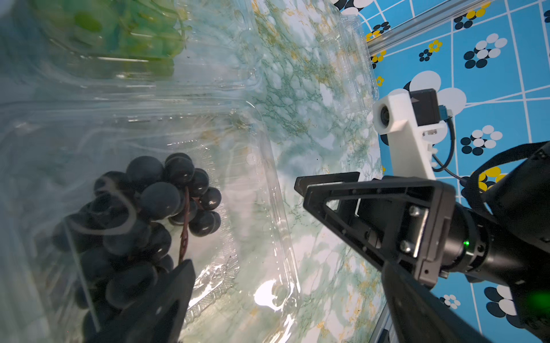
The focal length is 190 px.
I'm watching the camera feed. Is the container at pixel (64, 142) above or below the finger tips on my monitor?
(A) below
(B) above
B
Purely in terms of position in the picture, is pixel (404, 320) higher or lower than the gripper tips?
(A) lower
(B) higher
A
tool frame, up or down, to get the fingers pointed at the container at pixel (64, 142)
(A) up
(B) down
A
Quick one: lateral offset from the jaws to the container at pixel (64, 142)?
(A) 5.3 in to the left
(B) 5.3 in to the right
A
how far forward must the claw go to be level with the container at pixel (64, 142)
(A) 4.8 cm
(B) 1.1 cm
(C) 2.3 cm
A
